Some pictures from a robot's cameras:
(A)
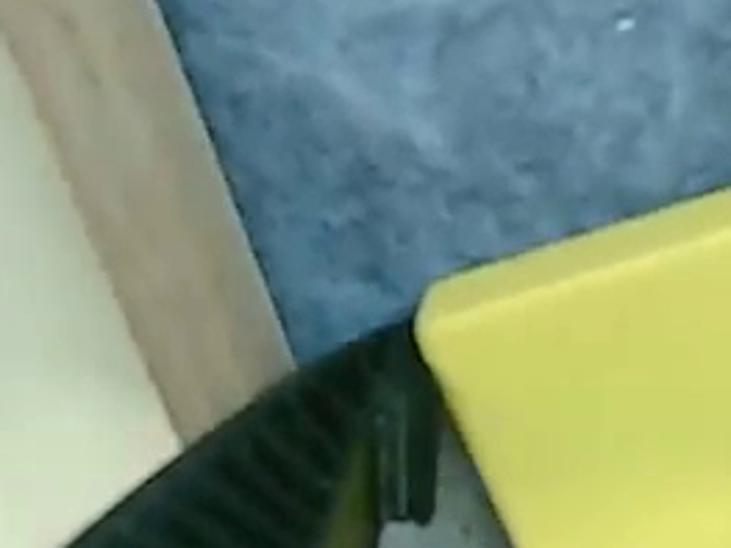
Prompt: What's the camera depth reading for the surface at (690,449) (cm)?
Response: 10.8 centimeters

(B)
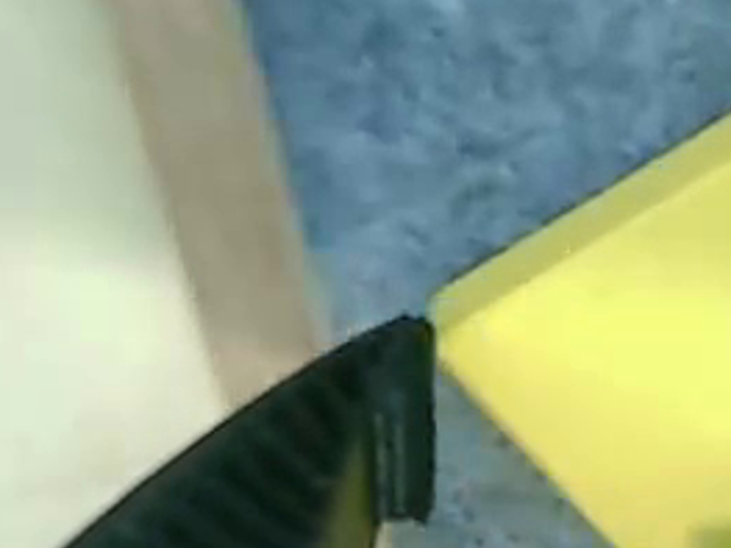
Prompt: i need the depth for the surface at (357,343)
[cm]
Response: 11.3 centimeters

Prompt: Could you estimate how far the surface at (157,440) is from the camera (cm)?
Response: 14.5 centimeters

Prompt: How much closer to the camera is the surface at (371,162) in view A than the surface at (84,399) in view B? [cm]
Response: 3.2 centimeters

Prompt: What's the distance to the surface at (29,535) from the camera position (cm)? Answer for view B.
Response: 15.5 centimeters

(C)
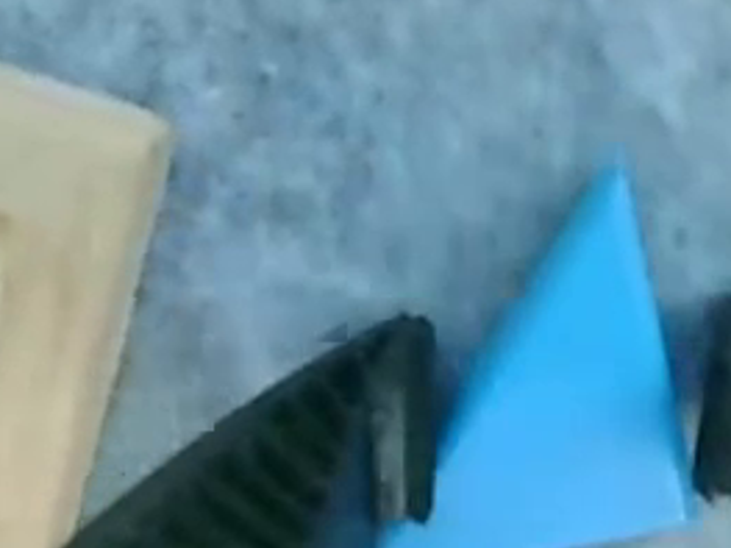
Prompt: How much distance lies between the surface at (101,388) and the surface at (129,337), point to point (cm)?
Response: 0.7 centimeters

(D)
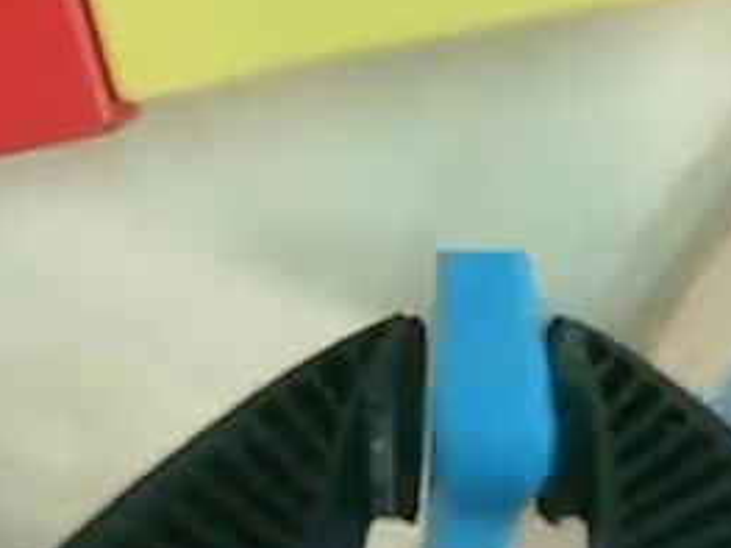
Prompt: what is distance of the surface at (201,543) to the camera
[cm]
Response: 9.5 centimeters

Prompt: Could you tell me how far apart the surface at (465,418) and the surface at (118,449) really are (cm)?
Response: 4.6 centimeters

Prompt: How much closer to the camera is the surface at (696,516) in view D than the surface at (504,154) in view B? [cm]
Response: 2.9 centimeters

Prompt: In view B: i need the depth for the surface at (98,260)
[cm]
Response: 13.3 centimeters

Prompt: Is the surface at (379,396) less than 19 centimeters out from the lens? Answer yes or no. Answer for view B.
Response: yes

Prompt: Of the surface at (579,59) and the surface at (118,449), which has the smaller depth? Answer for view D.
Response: the surface at (579,59)

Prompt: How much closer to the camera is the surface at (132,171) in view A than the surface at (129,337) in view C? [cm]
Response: 2.1 centimeters

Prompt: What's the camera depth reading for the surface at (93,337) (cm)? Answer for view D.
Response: 13.5 centimeters

